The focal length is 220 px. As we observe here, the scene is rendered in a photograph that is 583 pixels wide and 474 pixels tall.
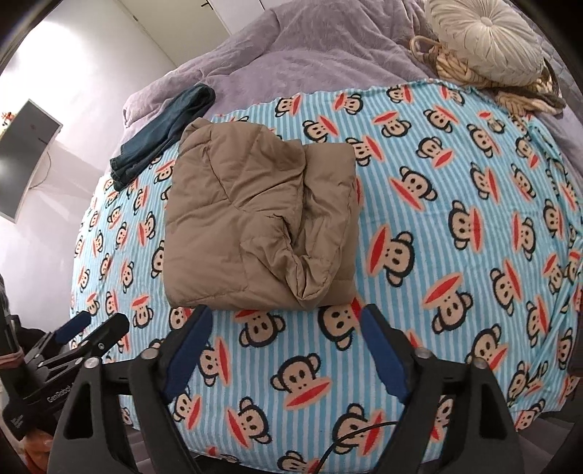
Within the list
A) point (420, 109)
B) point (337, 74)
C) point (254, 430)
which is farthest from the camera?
point (337, 74)

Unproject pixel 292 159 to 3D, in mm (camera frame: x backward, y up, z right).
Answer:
(-272, 112, 7)

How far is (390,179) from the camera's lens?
0.33m

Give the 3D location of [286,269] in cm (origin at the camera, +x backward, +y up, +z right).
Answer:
(-23.2, -2.2, 0.0)

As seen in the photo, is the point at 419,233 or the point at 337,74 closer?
the point at 419,233

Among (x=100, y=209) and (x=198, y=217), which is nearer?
(x=198, y=217)

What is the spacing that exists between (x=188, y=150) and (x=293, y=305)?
289mm

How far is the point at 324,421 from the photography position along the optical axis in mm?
235

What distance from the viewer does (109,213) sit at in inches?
21.01

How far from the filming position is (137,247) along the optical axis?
44.1 centimetres

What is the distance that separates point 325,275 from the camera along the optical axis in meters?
0.23

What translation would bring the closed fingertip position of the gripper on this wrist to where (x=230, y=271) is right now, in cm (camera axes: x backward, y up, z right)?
(-12.4, 0.9, -6.5)

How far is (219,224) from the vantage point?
0.28 meters

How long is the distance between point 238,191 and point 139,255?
1.036ft

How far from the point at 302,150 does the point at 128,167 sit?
58.0 cm

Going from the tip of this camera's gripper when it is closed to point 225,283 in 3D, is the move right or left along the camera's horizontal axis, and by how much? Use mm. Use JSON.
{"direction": "left", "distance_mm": 71}

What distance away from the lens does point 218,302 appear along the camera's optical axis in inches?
9.81

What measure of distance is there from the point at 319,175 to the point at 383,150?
18.6 centimetres

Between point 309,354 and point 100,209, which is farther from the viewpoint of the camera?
point 100,209

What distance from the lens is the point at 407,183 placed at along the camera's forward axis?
12.59 inches

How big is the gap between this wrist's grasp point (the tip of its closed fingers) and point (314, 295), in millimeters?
92

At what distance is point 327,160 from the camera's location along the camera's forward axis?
0.26 m

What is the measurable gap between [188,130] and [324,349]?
0.43 m

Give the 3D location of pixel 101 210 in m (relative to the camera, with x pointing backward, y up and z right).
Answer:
(-0.553, 0.124, -0.615)

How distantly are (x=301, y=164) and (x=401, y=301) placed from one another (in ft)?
0.73

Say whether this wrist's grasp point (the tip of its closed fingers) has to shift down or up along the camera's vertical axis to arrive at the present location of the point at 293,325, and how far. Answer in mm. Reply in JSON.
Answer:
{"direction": "down", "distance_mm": 72}

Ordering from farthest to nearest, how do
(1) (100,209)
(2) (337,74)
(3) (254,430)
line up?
(1) (100,209), (2) (337,74), (3) (254,430)
